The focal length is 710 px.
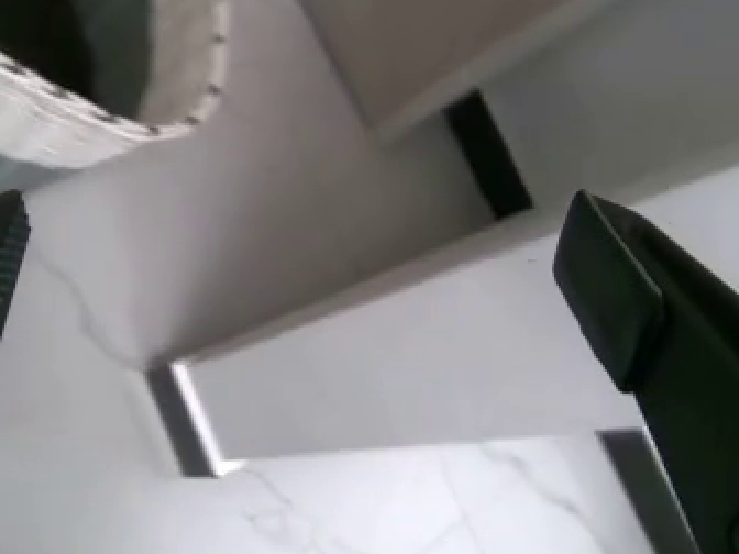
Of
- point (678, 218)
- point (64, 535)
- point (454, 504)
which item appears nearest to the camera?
point (678, 218)

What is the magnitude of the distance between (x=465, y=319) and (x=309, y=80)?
0.86m

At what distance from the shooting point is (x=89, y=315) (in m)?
0.92

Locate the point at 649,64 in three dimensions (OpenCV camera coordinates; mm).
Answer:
(405, -315, 1123)

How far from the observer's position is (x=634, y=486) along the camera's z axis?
1.57m

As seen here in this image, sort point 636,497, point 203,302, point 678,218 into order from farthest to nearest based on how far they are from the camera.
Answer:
point 636,497, point 203,302, point 678,218

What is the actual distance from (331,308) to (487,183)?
87.9cm

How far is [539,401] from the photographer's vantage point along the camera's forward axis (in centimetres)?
49.4

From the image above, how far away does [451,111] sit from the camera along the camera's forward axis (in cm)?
145.8

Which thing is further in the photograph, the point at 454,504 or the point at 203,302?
the point at 454,504

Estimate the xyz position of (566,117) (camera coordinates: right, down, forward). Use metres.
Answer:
(0.321, -0.269, 1.259)

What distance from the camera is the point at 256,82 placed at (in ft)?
3.90

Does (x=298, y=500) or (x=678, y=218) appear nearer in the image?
(x=678, y=218)

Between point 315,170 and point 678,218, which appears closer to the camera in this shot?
point 678,218

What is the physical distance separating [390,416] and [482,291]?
0.17m

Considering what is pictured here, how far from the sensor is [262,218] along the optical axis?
113.5 cm

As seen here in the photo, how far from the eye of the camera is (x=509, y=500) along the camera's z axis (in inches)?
52.46

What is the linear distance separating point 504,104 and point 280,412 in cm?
79.6

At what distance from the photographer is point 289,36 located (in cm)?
126.5

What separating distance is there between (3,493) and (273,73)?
30.96 inches

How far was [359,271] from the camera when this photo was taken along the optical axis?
4.060 feet

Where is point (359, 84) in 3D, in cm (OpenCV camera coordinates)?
(-2.1, -35.2, 131.1)

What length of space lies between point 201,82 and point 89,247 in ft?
1.45
